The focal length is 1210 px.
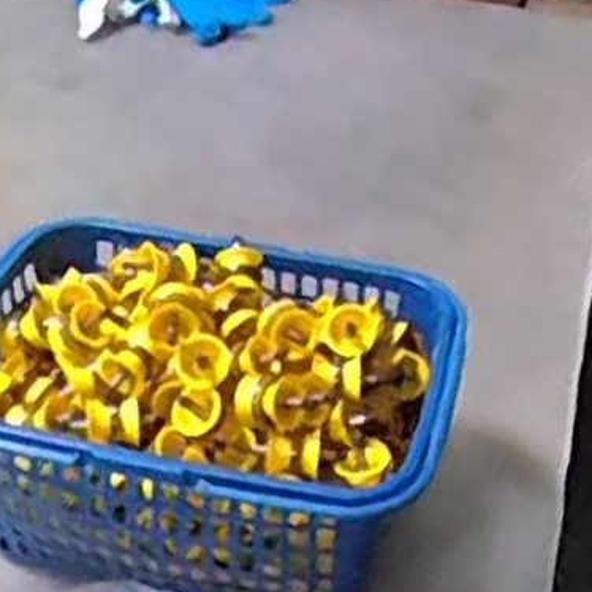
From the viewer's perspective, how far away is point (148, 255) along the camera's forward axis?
630 mm

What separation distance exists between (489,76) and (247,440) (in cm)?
58.5

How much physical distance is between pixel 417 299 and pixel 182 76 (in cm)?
46.0

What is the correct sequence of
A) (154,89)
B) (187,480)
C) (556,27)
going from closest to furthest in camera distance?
1. (187,480)
2. (154,89)
3. (556,27)

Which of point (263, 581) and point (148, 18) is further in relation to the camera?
point (148, 18)

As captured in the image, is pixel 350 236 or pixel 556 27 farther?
pixel 556 27

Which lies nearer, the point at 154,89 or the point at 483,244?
the point at 483,244

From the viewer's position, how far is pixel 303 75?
1.009 m

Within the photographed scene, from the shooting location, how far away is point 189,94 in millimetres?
1005

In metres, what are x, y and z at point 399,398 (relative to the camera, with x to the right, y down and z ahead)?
(0.053, 0.052, 0.620)

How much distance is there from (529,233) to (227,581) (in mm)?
431

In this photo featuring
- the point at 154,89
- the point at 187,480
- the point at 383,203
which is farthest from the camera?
the point at 154,89

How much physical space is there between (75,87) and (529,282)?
16.47 inches

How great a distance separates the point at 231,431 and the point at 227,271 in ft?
0.346

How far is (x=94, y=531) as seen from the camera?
1.873ft

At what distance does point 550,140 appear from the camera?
101.3cm

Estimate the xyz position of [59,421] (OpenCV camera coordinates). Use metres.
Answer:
(-0.110, 0.058, 0.575)

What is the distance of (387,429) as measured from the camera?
0.626m

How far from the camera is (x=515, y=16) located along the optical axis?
45.83 inches

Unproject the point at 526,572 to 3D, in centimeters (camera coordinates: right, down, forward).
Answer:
(12.2, 14.6, 64.2)

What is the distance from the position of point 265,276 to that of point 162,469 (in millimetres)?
168

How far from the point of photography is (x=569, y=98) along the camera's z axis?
107.5 centimetres

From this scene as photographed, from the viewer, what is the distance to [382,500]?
511 millimetres
